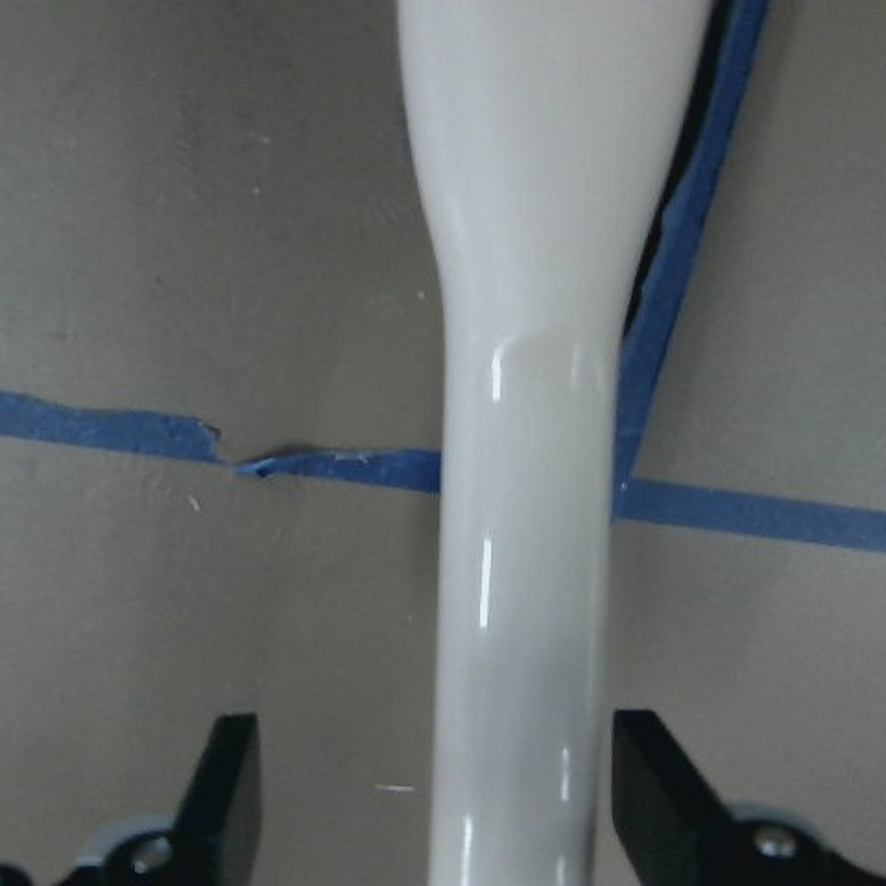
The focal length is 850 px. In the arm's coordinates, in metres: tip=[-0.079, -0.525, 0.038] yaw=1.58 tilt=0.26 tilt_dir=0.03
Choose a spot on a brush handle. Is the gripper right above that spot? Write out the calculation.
Brush handle: pixel (545, 102)
Going straight down, the gripper lands at: (435, 758)
Offset right in the image ≈ 0.011 m
Offset up in the image ≈ 0.113 m
Image right, in the arm's axes = (cos(yaw), sin(yaw)) = (cos(1.58), sin(1.58)) = (-0.009, 1.000)
Image up, in the arm's axes = (-sin(yaw), cos(yaw)) = (-1.000, -0.009)
Move = offset right × image right + offset up × image up = 0.011 × (-0.009, 1.000) + 0.113 × (-1.000, -0.009) = (-0.113, 0.010) m
Target = tip + move = (-0.079, -0.525) + (-0.113, 0.010) = (-0.192, -0.515) m
Distance to move = √((-0.113)² + 0.010²) = 0.113 m
Lined up (within 0.02 m)? 0.113 ≥ 0.02, so no
